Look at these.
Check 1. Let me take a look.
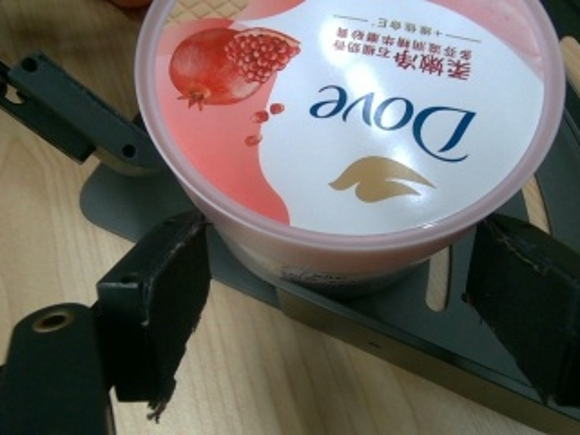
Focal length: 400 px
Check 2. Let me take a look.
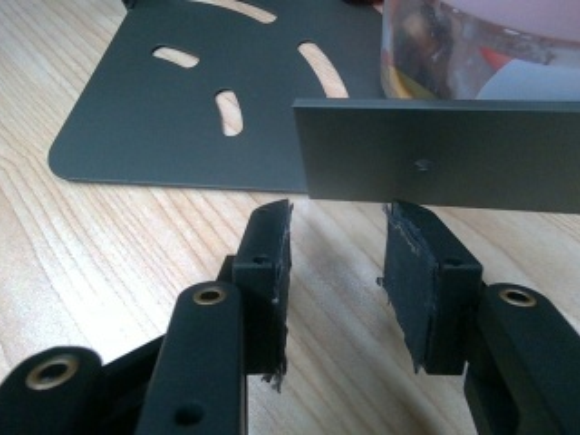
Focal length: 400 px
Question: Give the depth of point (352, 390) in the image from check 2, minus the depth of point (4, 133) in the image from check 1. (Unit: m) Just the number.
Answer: -0.091

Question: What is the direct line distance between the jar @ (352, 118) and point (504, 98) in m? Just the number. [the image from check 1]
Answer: 0.029

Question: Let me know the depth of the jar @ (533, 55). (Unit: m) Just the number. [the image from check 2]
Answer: 0.077

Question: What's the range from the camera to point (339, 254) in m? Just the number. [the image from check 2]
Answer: 0.115

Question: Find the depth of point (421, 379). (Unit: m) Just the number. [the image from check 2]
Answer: 0.096

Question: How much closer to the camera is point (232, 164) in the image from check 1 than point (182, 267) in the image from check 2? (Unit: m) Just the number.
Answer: 0.051

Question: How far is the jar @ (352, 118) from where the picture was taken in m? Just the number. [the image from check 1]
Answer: 0.071

